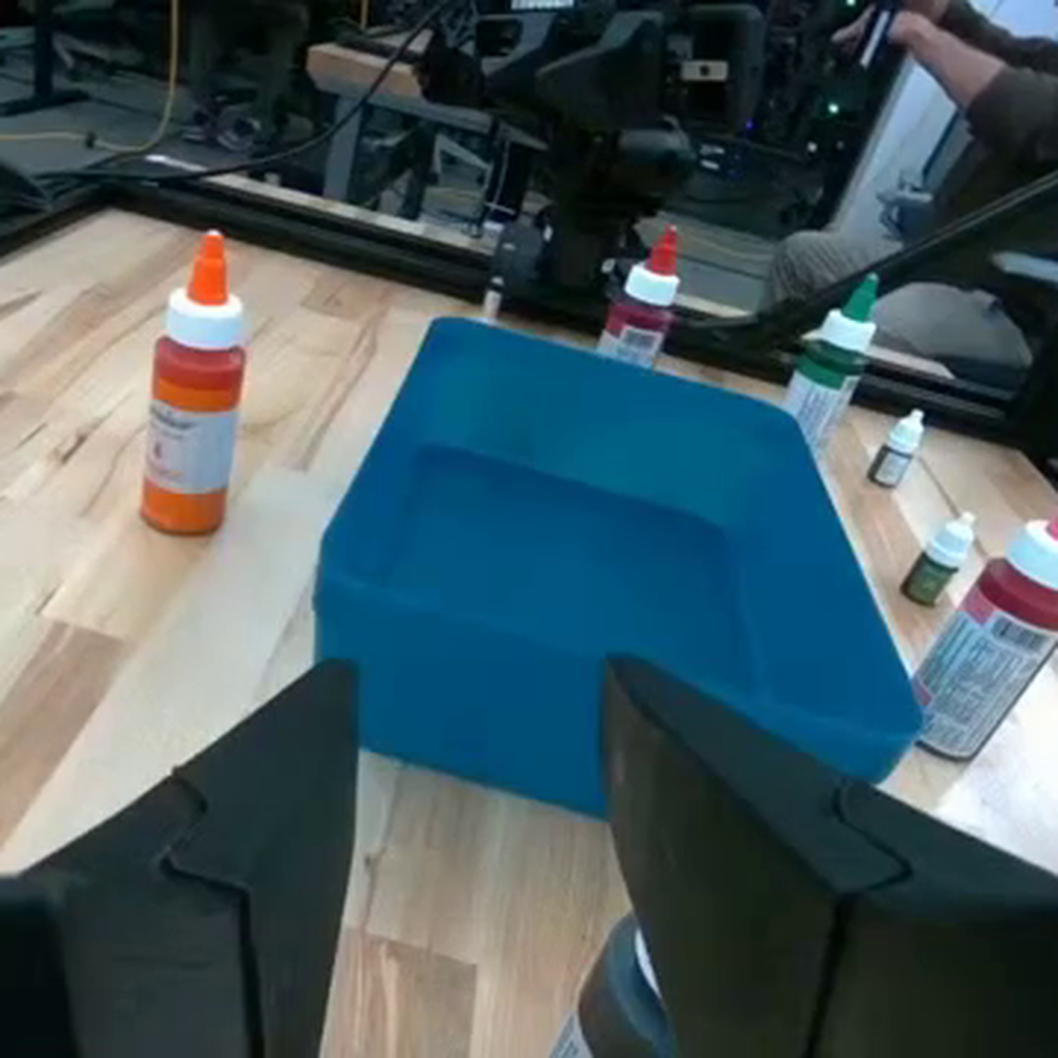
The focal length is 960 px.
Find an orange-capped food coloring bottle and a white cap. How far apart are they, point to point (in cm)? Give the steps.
Orange-capped food coloring bottle: pixel (201, 348), depth ≈ 35.1 cm
White cap: pixel (953, 542), depth ≈ 46.6 cm
Offset in the image plane ≈ 35.3 cm
Depth offset = 46.6 − 35.1 = 11.5 cm
Distance = √(offset in the image plane² + depth offset²) = √(35.3² + 11.5²) = 37.1 cm
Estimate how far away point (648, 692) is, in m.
0.09
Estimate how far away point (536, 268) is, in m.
0.72
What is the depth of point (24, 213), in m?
0.65
